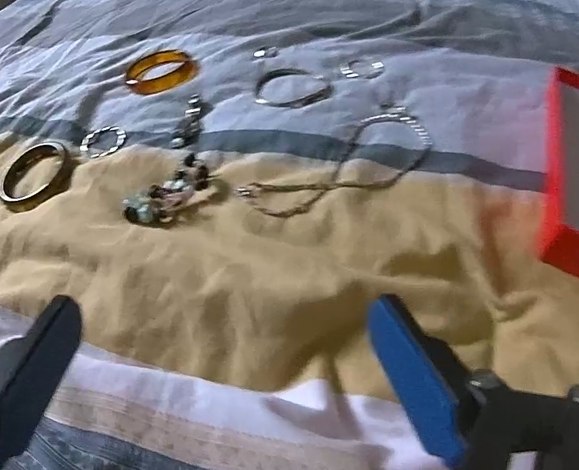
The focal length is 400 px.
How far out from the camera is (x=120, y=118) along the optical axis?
0.335 m

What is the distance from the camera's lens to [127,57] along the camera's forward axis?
0.407 meters

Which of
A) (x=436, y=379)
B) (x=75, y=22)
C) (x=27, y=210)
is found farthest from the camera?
(x=75, y=22)

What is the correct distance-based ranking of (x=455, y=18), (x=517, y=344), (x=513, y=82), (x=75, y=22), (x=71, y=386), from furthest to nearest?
1. (x=75, y=22)
2. (x=455, y=18)
3. (x=513, y=82)
4. (x=517, y=344)
5. (x=71, y=386)

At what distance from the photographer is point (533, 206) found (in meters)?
0.256

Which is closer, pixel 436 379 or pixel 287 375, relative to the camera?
pixel 436 379

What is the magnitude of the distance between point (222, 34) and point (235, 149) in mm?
216

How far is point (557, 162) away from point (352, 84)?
0.200 m

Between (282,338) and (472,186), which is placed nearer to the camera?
(282,338)

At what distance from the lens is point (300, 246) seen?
23.6 cm

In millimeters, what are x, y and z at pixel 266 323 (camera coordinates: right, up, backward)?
(-11, -46, -201)

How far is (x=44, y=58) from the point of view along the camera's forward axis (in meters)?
0.429

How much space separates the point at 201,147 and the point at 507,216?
0.783ft

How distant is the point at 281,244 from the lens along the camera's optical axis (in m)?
0.236

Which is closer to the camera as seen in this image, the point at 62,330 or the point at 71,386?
the point at 62,330

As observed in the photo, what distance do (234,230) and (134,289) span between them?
7.1 cm

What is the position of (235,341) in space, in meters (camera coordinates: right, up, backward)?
(-0.027, -0.056, -0.199)

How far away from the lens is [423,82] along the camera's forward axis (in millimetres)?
352

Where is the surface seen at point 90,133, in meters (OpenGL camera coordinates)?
(-0.183, 0.092, -0.324)

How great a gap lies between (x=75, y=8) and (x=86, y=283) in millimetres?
615

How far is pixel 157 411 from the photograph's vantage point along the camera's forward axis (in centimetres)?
15.9

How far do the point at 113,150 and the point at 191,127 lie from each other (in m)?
0.070

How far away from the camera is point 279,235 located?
9.51 inches
